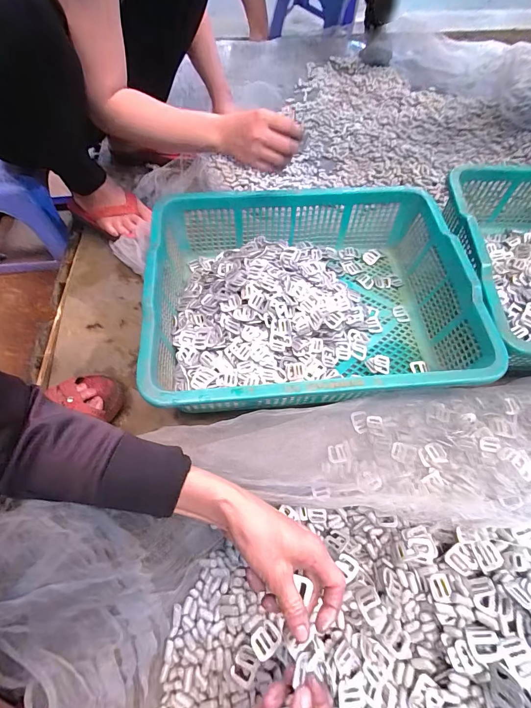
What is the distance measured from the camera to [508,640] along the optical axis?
0.314m

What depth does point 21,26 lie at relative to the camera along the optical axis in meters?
0.419

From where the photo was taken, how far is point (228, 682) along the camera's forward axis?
13.66 inches

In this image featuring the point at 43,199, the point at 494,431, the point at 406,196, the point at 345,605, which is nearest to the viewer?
the point at 345,605

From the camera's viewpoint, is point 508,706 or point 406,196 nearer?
point 508,706

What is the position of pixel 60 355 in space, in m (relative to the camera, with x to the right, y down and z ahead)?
(-0.336, 0.002, 0.554)

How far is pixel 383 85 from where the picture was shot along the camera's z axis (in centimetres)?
108.6

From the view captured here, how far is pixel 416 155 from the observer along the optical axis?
0.862 meters

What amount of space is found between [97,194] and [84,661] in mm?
700

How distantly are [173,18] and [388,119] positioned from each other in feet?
1.889

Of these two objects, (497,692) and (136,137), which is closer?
(497,692)

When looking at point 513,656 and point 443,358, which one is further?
point 443,358

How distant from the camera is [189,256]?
25.97 inches

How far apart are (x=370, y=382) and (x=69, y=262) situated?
2.012ft

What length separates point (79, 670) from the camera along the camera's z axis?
326 mm

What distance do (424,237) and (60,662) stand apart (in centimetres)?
75.4

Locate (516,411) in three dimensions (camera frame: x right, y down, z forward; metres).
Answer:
(0.380, 0.086, 0.510)

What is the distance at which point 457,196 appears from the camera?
0.598 m

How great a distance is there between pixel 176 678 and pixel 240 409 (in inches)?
12.02

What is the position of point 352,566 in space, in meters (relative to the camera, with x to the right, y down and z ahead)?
(0.105, 0.255, 0.406)

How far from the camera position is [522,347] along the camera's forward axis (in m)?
0.464

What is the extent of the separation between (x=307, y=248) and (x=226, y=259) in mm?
165

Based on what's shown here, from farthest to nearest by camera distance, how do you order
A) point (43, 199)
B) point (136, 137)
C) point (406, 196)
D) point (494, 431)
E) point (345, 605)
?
point (43, 199) → point (406, 196) → point (136, 137) → point (494, 431) → point (345, 605)
